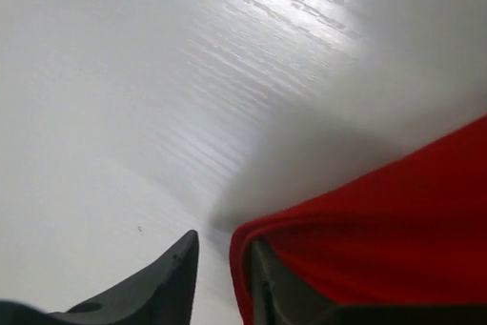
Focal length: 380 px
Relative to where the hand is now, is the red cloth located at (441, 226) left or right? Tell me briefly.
Right for the red cloth located at (441, 226).

